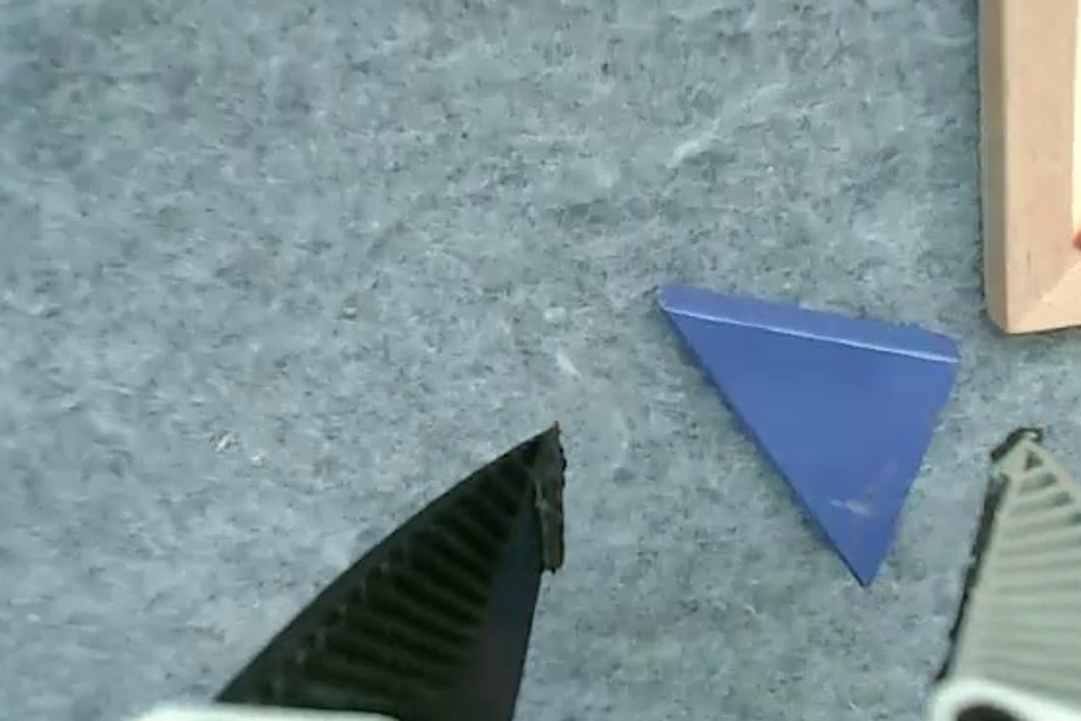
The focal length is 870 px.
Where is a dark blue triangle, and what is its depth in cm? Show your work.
Pixel: (824, 400)
Edges: (756, 443), (917, 325)
Apparent size = sqrt((917 - 756)^2 + (443 - 325)^2) = 200 px
Actual size ≈ 3.1 cm
Depth = focal length * actual size / apparent size = 870 * 3.1 / 200 = 13.5 cm
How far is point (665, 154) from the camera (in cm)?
13.1
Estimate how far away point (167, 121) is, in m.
0.130
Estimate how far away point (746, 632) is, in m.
0.169
